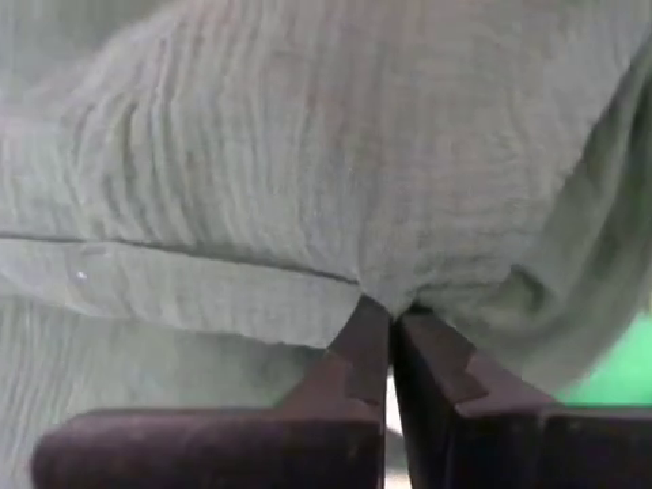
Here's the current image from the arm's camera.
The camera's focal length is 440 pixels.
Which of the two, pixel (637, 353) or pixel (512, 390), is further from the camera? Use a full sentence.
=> Of the two, pixel (637, 353) and pixel (512, 390), the farther is pixel (637, 353).
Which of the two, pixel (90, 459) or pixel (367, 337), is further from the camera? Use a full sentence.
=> Of the two, pixel (90, 459) and pixel (367, 337), the farther is pixel (367, 337).
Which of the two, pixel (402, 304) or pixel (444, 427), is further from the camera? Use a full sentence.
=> Of the two, pixel (402, 304) and pixel (444, 427), the farther is pixel (402, 304).
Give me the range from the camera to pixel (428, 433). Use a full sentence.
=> The scene depth at pixel (428, 433) is 2.9 in.
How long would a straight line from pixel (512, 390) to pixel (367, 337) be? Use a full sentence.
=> The vector from pixel (512, 390) to pixel (367, 337) has a length of 1.0 in.
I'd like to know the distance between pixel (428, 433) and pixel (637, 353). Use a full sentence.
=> Measured in 3D, the distance from pixel (428, 433) to pixel (637, 353) is 6.6 in.
